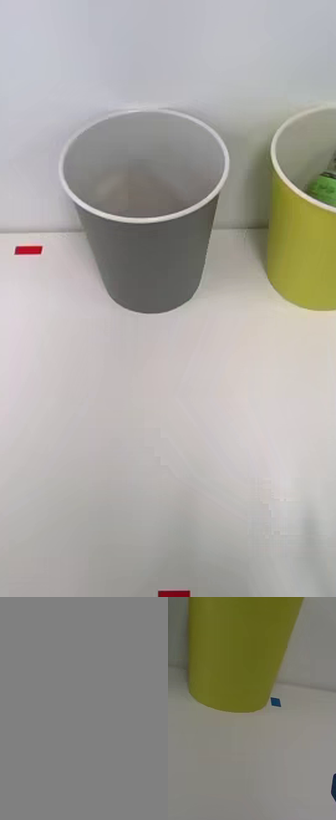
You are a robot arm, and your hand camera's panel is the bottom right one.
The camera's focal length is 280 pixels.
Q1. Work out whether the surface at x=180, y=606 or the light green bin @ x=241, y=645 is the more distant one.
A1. The surface at x=180, y=606 is the more distant one.

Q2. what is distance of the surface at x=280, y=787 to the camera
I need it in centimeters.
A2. Somewhere near 33.7 centimeters.

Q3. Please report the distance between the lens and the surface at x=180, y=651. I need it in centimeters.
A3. The depth is 60.4 centimeters.

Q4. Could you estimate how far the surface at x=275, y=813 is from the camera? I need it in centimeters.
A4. About 30.0 centimeters.

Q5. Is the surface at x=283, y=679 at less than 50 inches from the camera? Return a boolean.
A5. true

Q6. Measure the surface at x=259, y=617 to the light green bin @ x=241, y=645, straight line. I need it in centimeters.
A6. Roughly 4.8 centimeters in a straight line.

